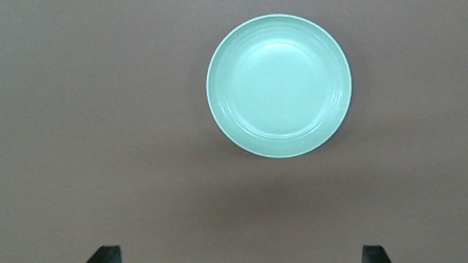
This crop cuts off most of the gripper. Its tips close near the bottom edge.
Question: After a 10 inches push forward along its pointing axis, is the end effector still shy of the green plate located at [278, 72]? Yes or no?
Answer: yes

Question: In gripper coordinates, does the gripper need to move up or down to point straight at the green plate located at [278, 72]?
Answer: up

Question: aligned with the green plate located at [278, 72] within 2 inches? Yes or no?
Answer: no

